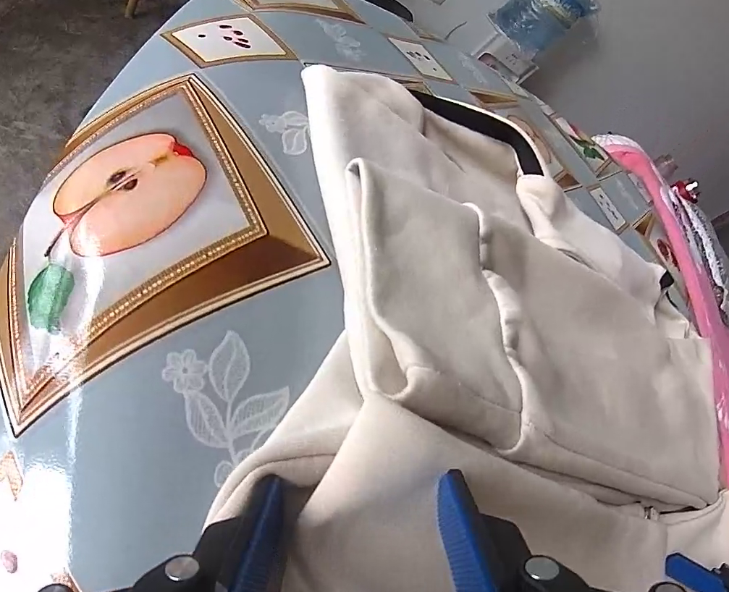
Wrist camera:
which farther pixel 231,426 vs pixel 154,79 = Pixel 154,79
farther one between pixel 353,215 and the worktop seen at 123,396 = Pixel 353,215
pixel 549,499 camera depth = 16cm
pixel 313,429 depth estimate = 12cm
